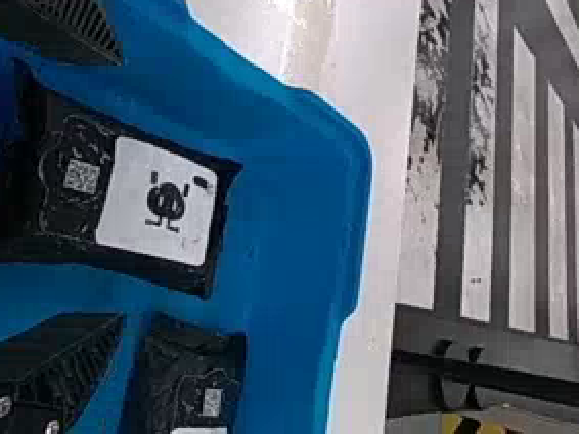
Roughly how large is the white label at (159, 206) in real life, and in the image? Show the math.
Real size ≈ 5.2 cm
Endpoints: (148, 255), (171, 155)
Size in the image = √((171 − 148)² + (255 − 155)²) = 103 px
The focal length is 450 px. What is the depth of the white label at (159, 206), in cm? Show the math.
Depth = focal length × real size / size in the image = 450 × 5.2 / 103 = 22.7 cm
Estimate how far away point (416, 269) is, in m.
1.974
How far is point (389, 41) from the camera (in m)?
0.491
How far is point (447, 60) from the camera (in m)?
2.418
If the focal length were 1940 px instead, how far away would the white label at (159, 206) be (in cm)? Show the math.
Depth = focal length × real size / size in the image = 1940 × 5.2 / 103 = 97.9 cm
